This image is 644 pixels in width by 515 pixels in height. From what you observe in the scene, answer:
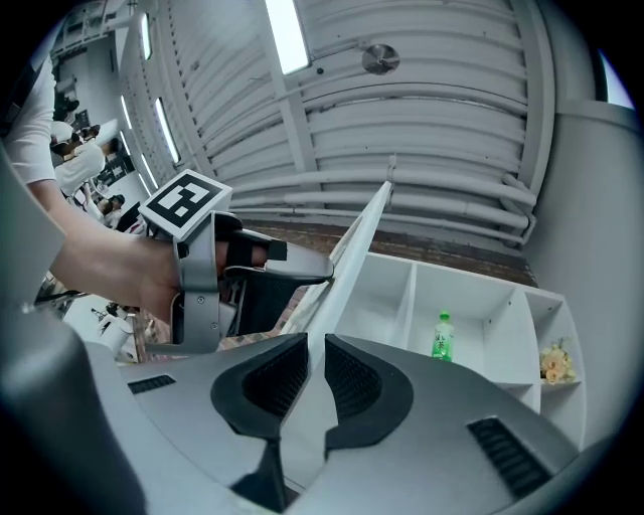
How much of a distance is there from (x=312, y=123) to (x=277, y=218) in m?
1.018

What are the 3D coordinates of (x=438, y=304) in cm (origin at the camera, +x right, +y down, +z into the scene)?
(45.3, 17.1, 48.3)

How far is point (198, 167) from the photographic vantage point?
1803 millimetres

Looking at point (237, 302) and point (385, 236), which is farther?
point (385, 236)

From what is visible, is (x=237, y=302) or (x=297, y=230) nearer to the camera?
(x=237, y=302)

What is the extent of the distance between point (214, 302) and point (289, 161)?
5.657 ft

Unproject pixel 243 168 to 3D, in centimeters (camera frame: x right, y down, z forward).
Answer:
(-103.6, -123.7, 175.0)

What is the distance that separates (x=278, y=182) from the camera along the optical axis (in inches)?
47.67

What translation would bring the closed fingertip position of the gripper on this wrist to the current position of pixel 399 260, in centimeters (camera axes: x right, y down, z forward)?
(27.5, -5.2, 36.6)

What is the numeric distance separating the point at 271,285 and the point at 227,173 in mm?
2608

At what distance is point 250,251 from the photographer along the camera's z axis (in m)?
0.120

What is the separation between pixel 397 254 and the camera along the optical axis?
2.939 feet

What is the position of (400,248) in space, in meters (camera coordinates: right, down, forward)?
(0.536, -0.071, 0.930)

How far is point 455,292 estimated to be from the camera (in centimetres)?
42.1

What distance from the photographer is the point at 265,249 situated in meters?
0.125

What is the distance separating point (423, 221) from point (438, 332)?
0.788 m

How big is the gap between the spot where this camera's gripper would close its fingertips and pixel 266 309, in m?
0.069

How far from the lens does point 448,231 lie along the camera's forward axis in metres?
0.883

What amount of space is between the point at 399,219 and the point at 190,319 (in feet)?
3.756

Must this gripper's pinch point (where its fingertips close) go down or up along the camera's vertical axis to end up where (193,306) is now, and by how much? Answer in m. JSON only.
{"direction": "up", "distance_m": 0.019}

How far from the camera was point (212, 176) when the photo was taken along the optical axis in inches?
80.38

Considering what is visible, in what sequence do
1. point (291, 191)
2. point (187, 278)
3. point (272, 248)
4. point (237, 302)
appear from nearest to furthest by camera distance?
point (187, 278) < point (272, 248) < point (237, 302) < point (291, 191)

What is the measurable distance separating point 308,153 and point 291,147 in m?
0.162

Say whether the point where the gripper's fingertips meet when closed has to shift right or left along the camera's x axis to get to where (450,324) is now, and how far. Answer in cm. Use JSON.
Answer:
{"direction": "right", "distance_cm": 39.4}

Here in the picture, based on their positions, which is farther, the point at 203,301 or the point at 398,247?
the point at 398,247

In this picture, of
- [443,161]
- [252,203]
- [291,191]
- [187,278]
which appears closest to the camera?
[187,278]

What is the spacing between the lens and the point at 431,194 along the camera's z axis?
79.8 centimetres
